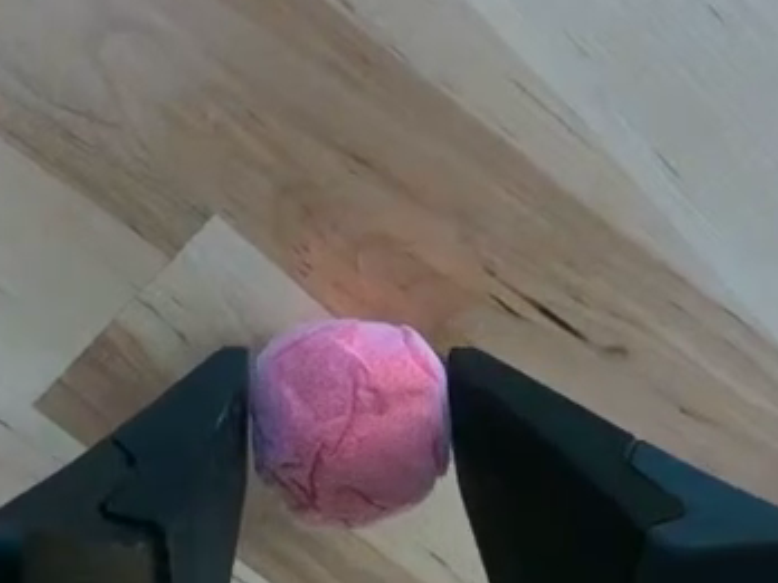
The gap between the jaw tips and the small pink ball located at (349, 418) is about 17 mm.
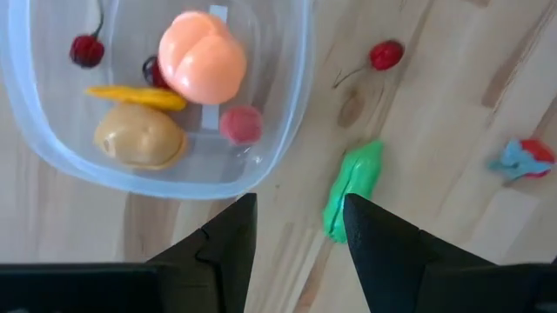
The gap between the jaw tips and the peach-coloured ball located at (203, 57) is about 103 mm.
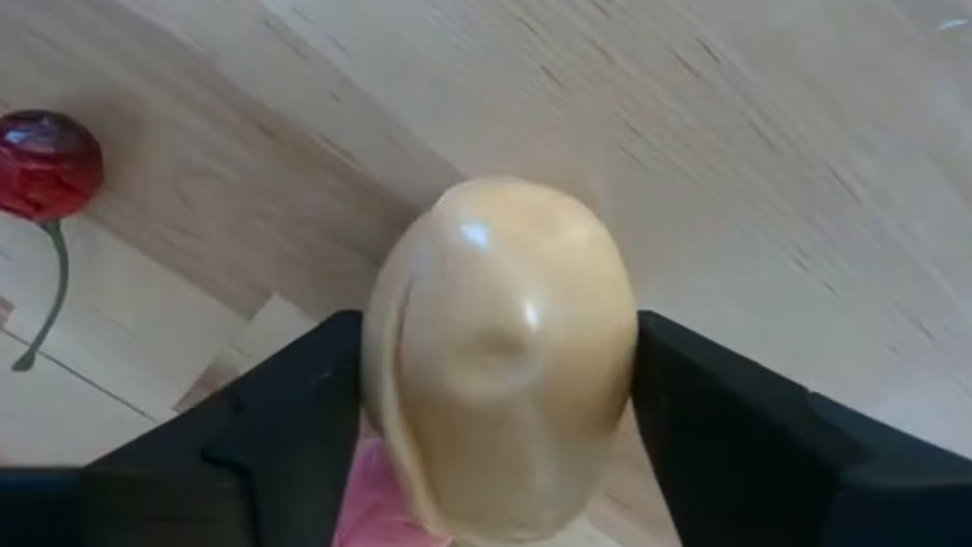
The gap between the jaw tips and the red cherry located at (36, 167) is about 84 mm.
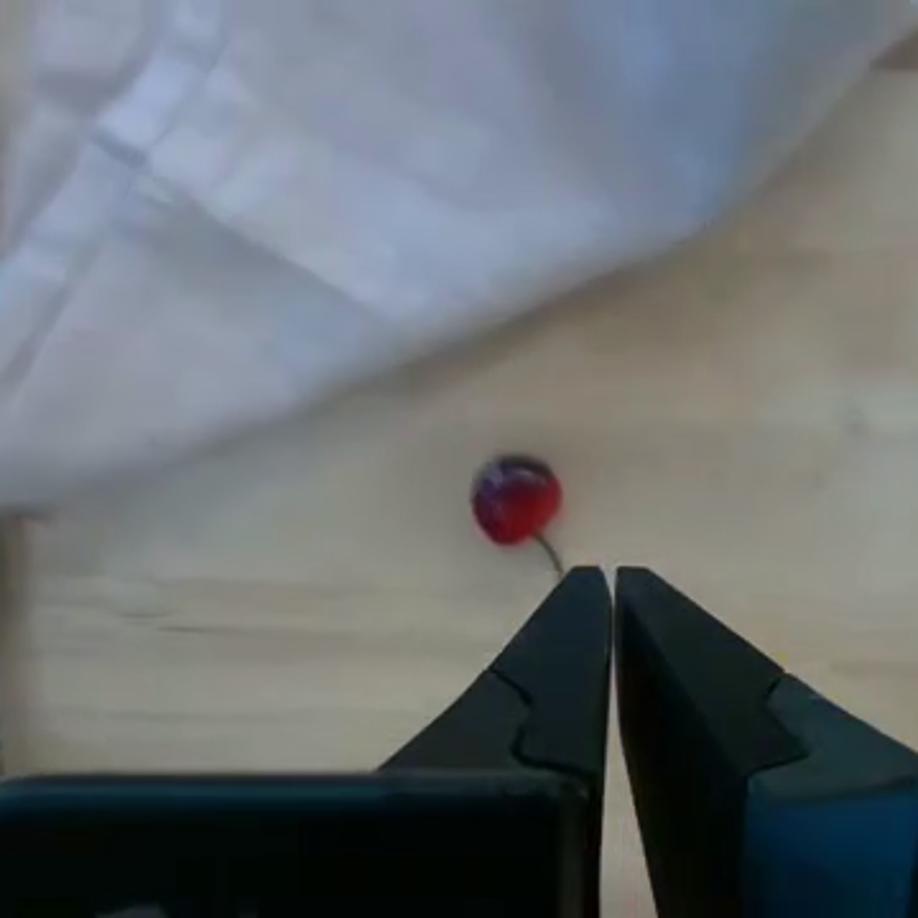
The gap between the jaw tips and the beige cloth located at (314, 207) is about 134 mm.
